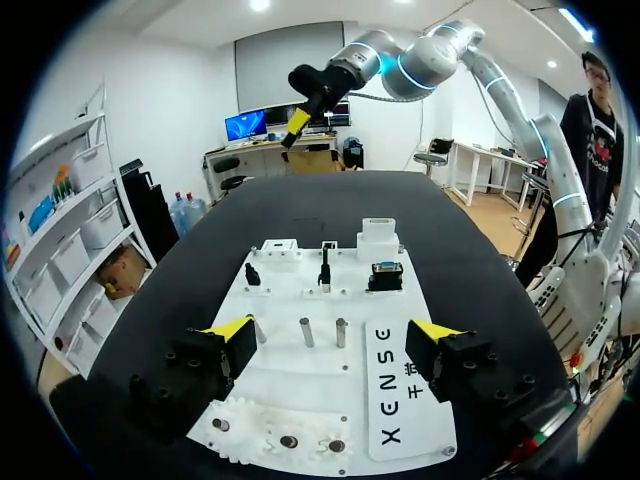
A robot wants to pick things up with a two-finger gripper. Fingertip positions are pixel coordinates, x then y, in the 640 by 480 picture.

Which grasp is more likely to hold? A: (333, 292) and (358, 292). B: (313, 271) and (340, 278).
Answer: B

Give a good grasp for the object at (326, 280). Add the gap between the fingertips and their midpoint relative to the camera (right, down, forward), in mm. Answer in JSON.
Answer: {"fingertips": [[315, 276], [338, 277]], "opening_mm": 29, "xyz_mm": [-4, 41, 266]}

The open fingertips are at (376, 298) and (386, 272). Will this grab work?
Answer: Yes

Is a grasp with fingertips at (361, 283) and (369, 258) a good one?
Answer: No

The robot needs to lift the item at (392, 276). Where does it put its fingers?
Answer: [[361, 283], [407, 288]]

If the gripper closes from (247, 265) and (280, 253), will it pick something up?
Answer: No

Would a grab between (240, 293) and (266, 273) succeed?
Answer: Yes

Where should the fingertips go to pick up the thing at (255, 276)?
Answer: [[235, 290], [273, 276]]

